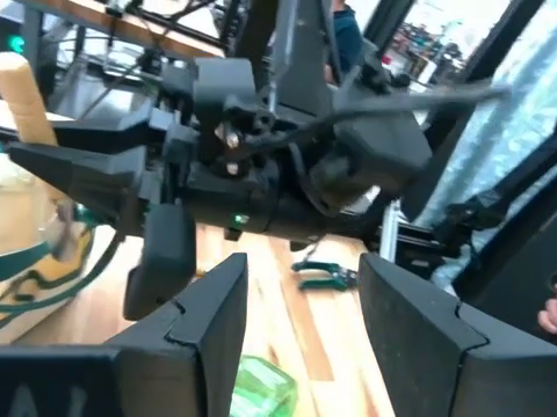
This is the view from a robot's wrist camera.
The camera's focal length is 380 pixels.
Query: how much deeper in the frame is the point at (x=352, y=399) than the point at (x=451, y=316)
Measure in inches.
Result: 15.5
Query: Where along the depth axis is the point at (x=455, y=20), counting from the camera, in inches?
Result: 170.8
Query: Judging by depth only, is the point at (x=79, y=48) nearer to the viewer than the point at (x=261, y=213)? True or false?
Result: False
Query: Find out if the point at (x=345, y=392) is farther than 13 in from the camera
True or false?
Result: True
